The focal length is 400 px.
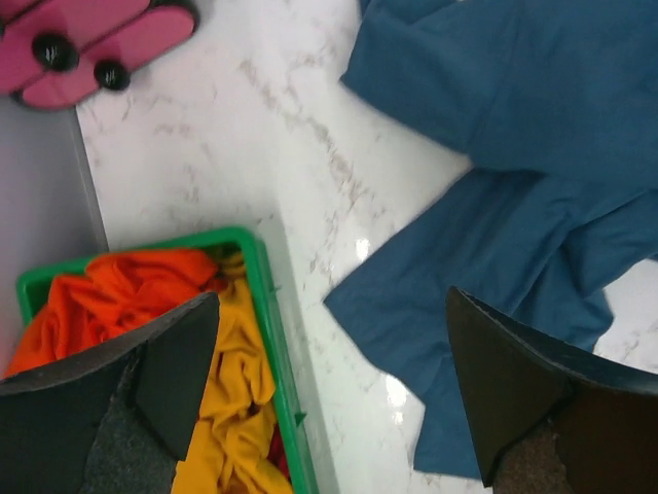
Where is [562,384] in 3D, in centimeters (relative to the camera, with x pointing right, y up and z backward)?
(4.1, -2.5, -7.2)

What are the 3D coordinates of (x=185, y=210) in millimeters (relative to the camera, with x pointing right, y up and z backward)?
(-149, 38, -402)

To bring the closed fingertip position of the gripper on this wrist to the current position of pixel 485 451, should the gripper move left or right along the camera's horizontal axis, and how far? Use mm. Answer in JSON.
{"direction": "right", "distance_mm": 43}

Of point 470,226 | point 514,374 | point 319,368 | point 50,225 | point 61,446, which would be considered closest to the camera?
point 61,446

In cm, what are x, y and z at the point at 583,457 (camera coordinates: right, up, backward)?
(4.2, -3.5, -6.7)

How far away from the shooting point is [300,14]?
0.359 meters

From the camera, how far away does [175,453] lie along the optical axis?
108mm

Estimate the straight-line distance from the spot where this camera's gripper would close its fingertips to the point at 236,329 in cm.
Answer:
19.8

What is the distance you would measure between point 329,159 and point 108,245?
25.5 centimetres

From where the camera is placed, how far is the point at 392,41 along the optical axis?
12.61 inches

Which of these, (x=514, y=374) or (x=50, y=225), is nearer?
(x=514, y=374)

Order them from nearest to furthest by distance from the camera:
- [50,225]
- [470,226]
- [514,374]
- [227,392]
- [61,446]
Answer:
[61,446]
[514,374]
[227,392]
[470,226]
[50,225]

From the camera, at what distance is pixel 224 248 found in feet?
1.246

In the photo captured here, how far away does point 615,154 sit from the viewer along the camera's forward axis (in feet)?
0.915

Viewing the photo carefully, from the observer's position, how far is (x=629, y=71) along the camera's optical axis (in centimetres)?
27.6

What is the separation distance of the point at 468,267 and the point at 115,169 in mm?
362

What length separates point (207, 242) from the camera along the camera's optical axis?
33.0cm

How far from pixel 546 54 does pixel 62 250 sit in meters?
0.481

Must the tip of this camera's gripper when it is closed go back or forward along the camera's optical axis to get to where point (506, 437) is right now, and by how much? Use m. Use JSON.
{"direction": "back", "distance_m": 0.053}

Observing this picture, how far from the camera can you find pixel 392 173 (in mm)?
356

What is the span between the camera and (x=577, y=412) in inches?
2.68

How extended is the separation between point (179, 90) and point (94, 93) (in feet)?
0.317

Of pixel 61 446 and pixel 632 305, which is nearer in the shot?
pixel 61 446

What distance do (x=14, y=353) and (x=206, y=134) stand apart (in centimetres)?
26.6

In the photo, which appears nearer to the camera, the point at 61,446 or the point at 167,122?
the point at 61,446

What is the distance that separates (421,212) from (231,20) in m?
0.250

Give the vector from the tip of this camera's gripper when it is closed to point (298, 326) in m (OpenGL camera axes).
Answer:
(-0.033, -0.057, -0.239)
